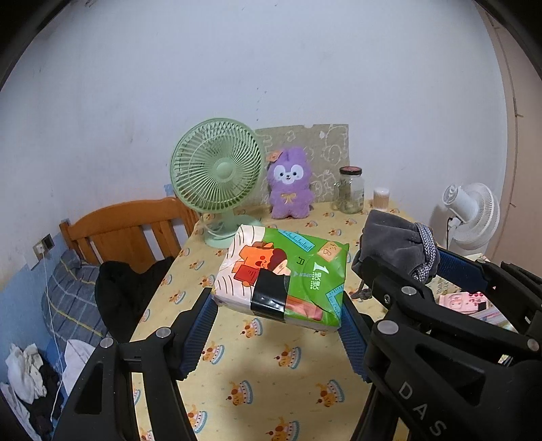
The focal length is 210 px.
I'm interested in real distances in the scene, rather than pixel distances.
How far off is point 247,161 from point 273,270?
0.385 meters

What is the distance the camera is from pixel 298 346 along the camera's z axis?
0.908 feet

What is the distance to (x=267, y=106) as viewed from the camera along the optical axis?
0.575 meters

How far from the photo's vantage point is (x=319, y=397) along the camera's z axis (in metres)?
0.201

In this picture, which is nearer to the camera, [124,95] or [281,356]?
[281,356]

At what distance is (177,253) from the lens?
31.96 inches

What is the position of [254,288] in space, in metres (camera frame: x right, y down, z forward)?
(-0.010, 0.027, 0.107)

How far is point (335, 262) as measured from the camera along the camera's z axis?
11.1 centimetres

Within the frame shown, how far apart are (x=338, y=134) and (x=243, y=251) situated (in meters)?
0.651

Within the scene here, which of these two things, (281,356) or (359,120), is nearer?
(281,356)

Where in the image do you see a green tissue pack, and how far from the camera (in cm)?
(281,276), 11.0 cm

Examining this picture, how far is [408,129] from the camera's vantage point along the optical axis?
581 millimetres

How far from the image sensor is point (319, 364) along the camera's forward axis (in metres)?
0.246

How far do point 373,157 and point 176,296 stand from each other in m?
0.740

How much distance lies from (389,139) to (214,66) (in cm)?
65.3

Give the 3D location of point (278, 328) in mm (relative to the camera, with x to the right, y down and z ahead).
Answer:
(9, 145, 311)

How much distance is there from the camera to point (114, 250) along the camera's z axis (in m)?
0.811

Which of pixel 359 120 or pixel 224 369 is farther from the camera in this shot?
pixel 359 120
